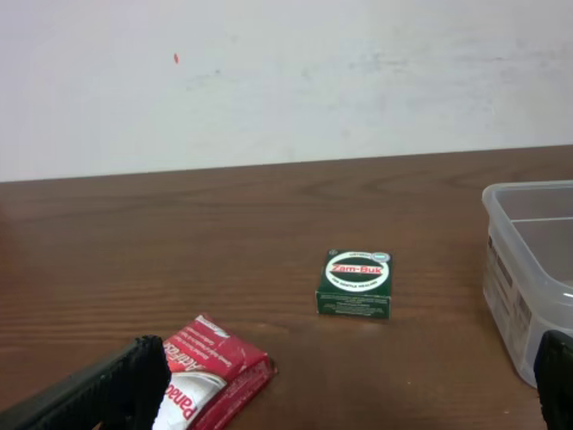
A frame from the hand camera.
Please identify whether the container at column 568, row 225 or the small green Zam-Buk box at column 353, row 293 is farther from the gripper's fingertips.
the container
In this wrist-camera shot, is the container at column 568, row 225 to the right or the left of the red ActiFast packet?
right
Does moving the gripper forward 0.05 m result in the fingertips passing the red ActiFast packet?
no
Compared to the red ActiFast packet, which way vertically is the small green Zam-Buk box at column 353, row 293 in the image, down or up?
up
